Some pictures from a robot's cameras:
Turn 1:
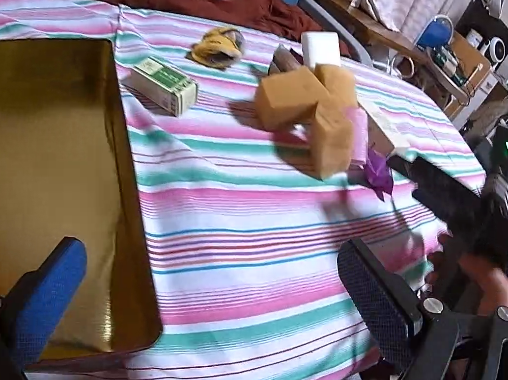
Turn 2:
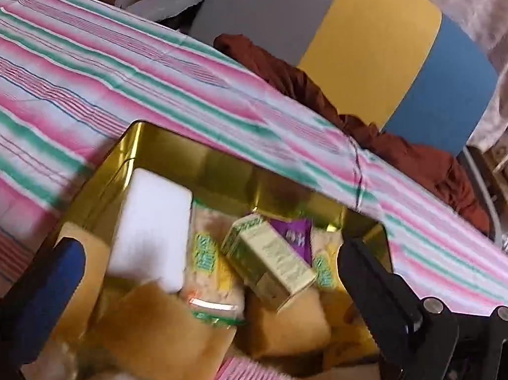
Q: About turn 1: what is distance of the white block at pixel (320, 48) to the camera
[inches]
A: The camera is 15 inches from the white block at pixel (320, 48).
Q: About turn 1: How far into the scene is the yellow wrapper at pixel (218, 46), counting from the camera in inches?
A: Around 15 inches.
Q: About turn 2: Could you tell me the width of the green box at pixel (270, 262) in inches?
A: Just about 2 inches.
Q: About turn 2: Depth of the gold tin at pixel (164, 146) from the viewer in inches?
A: I'd estimate 11 inches.
